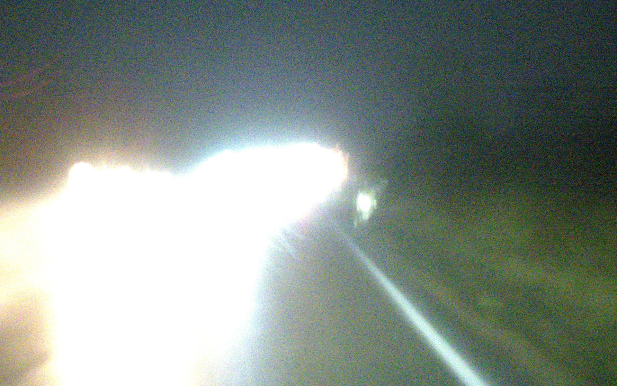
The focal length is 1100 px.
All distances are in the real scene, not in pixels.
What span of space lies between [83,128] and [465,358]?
4189 cm

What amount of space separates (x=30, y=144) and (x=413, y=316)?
1113 inches

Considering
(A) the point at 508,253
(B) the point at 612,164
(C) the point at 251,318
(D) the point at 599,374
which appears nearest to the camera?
(D) the point at 599,374

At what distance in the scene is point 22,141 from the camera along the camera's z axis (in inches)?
1509

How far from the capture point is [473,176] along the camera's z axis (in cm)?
3263

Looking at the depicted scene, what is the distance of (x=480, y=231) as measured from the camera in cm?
2909

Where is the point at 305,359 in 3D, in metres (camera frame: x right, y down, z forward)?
(-0.01, 1.39, 9.07)

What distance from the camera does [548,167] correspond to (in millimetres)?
24590

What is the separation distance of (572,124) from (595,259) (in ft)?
11.0

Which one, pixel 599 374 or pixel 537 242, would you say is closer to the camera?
pixel 599 374

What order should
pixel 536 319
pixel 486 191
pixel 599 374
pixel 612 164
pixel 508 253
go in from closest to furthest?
pixel 599 374
pixel 536 319
pixel 612 164
pixel 508 253
pixel 486 191

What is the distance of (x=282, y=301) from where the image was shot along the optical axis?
13232 mm

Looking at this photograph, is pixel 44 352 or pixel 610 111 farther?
pixel 610 111

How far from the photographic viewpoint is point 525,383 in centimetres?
824

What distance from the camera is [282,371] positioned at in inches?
342

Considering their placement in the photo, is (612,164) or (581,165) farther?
(581,165)

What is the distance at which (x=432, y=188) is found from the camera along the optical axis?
40251mm

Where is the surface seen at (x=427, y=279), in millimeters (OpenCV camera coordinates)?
(1801, 1339, 16414)

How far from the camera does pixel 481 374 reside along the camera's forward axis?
8484 millimetres

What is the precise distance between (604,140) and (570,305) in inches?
138

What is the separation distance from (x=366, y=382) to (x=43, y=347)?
9.80ft

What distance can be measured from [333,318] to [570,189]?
37.5 feet

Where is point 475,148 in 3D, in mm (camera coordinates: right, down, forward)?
(5765, -1376, 37505)
